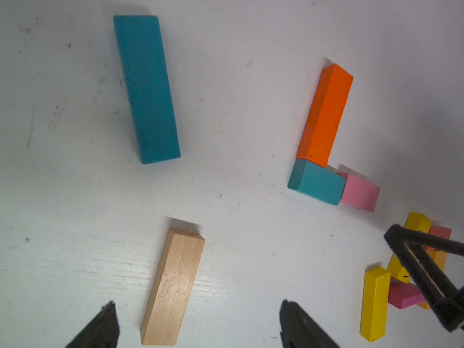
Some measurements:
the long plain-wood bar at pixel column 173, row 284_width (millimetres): 32
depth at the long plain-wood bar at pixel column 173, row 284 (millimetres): 175
